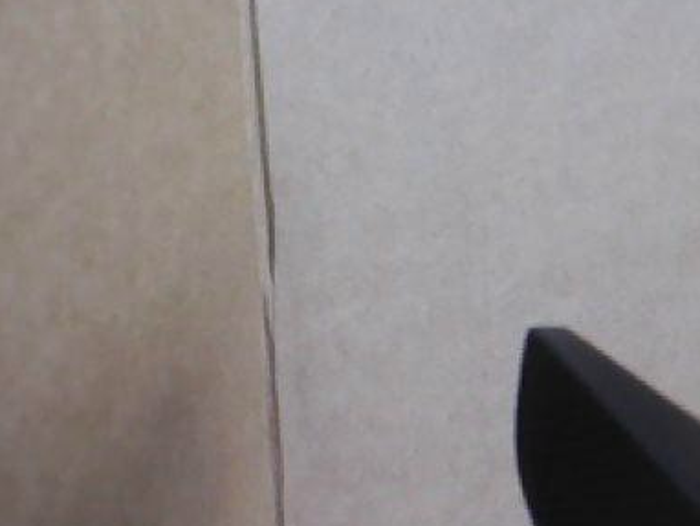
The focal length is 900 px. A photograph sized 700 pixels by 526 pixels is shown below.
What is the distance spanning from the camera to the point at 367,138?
0.168 meters

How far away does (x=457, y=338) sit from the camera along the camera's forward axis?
0.196m

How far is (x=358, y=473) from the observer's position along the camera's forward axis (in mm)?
193

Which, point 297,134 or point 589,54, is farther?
point 589,54

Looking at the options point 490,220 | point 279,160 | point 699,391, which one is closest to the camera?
point 279,160

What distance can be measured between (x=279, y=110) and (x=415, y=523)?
0.100 metres

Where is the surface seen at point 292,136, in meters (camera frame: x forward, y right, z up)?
(0.159, -0.010, 0.022)

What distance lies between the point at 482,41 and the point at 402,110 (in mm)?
22

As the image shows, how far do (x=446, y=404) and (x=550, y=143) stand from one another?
2.33 inches

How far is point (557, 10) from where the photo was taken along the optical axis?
0.183 meters

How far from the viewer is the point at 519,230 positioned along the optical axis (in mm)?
197

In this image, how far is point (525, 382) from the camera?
4.78 inches

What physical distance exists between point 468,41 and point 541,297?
0.205 feet

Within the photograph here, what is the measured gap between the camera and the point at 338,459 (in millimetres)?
189

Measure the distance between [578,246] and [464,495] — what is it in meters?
0.061

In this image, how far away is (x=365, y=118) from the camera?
0.546ft

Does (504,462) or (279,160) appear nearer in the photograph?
(279,160)

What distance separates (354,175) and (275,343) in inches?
1.37

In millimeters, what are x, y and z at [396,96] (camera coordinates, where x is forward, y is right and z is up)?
(169, 9, 31)

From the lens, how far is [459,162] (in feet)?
0.596

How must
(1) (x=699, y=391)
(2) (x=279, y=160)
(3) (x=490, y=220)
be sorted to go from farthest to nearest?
(1) (x=699, y=391), (3) (x=490, y=220), (2) (x=279, y=160)

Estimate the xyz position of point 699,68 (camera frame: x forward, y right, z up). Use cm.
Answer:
(21.1, 7.8, 4.4)

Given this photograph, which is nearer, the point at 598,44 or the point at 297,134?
the point at 297,134
